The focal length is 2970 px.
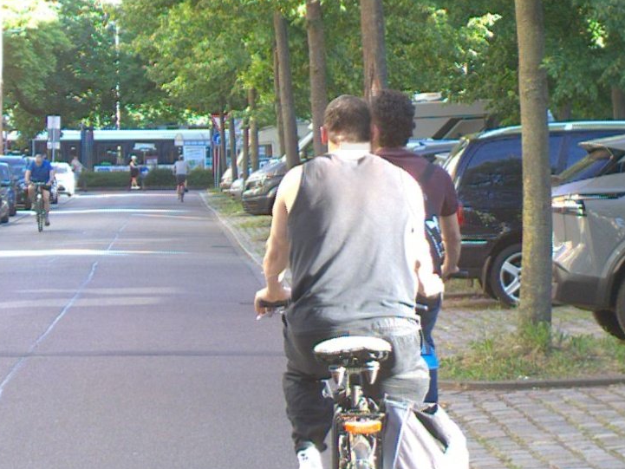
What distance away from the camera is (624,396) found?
56.2 ft

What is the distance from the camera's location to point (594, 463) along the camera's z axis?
13962mm

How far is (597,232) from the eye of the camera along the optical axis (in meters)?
21.3

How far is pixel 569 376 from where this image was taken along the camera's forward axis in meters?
18.3
